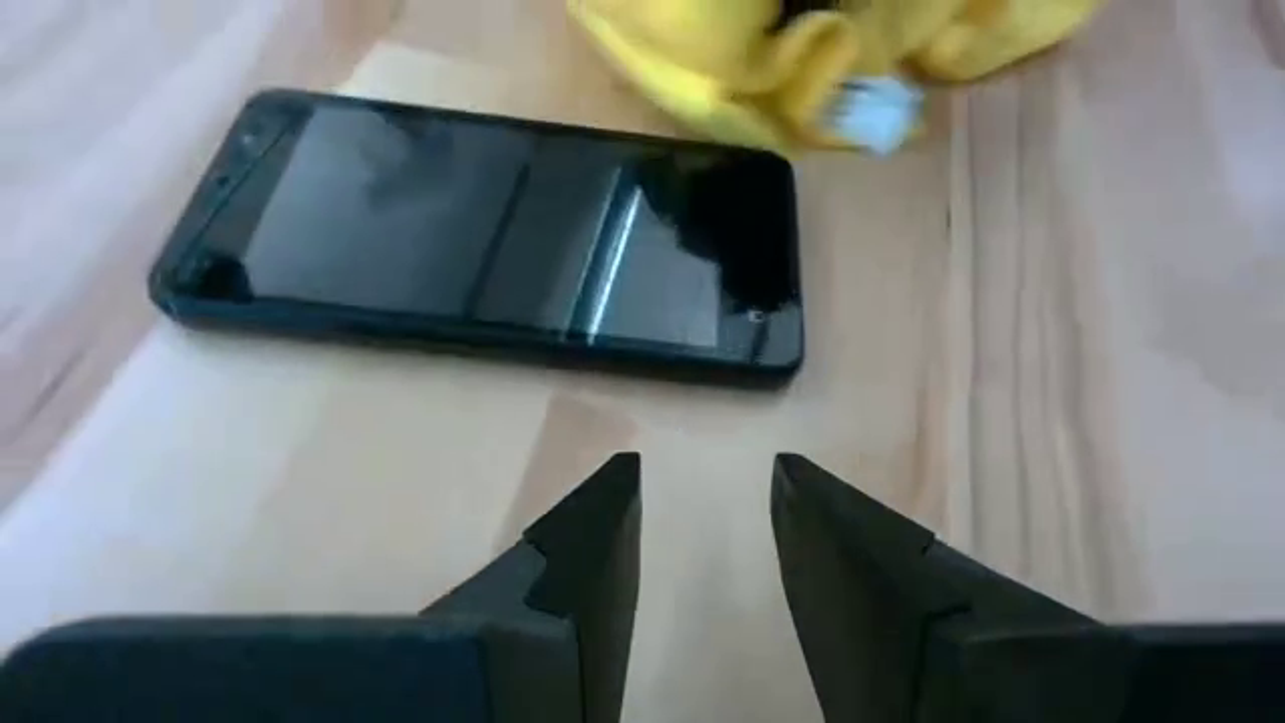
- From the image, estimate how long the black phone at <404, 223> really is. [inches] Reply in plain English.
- It measures roughly 6.1 inches.
